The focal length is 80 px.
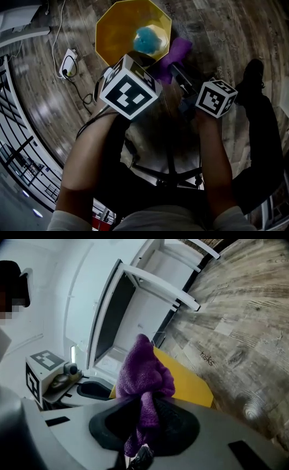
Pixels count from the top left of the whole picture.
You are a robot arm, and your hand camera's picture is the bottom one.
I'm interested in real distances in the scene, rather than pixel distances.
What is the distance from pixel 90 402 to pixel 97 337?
78.3 centimetres

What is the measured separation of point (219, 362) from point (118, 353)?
149.0cm

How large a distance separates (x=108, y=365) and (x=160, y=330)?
1137 millimetres

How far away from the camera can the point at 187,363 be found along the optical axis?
423 millimetres

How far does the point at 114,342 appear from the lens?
1538 millimetres

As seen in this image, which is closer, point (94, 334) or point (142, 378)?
point (142, 378)

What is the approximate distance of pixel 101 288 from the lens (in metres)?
1.091

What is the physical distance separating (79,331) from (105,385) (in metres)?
2.011

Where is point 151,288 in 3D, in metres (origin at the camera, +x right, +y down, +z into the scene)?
(0.107, -1.007, 1.056)

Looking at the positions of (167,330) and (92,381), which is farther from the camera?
(167,330)

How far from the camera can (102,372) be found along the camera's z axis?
93.9 cm

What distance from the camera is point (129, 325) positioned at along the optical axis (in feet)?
4.509

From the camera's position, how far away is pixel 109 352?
55.38 inches

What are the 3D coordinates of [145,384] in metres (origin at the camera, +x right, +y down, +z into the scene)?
(0.001, 0.039, 0.101)

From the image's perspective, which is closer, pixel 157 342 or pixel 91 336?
pixel 91 336

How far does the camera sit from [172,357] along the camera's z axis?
24.91 inches

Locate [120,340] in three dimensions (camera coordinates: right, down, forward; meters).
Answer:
(-0.448, -0.268, 1.512)

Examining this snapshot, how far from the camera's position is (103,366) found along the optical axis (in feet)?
4.776

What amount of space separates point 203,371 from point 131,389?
32.9cm

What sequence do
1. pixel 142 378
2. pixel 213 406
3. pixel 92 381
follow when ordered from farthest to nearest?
pixel 213 406, pixel 92 381, pixel 142 378

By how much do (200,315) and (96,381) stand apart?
2.267 ft

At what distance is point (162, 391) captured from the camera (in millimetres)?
101

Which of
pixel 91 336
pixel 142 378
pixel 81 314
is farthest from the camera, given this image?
pixel 81 314
